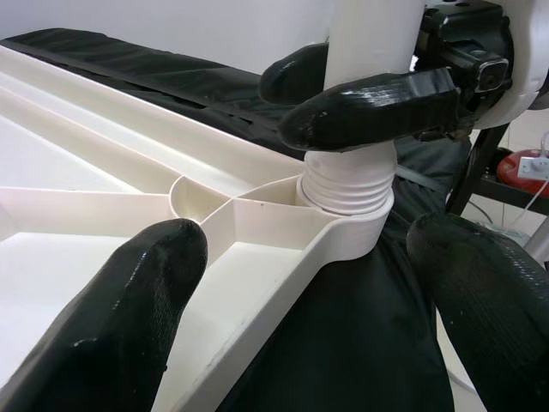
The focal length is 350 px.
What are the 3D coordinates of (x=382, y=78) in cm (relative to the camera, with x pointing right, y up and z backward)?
(4.0, 4.8, -13.1)

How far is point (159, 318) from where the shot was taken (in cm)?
6.9

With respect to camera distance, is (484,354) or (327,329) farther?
(327,329)

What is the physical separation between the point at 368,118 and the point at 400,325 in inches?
4.11

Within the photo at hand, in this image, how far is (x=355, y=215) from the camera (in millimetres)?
180

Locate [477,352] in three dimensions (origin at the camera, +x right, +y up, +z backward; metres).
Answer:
(0.041, -0.030, -0.071)

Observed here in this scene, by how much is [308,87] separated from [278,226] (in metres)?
0.072

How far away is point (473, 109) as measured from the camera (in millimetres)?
138

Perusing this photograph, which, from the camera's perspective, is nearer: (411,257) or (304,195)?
(411,257)

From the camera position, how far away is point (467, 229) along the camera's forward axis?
82mm

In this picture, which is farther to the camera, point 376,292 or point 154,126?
point 154,126

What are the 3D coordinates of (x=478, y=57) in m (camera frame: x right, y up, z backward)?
(0.072, 0.053, -0.124)

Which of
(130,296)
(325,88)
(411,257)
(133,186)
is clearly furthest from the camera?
(133,186)

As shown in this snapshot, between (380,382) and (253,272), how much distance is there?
7.3 cm

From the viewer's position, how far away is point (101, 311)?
0.190 ft

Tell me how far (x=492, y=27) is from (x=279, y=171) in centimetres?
13.4

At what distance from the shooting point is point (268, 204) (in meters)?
0.177

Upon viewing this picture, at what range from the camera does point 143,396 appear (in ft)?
0.208

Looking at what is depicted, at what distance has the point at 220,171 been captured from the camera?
0.828ft

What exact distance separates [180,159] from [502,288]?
0.234 m

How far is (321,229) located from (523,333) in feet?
0.398

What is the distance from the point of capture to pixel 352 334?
16.2 centimetres

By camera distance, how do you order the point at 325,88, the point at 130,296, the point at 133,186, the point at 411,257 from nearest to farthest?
the point at 130,296
the point at 411,257
the point at 325,88
the point at 133,186
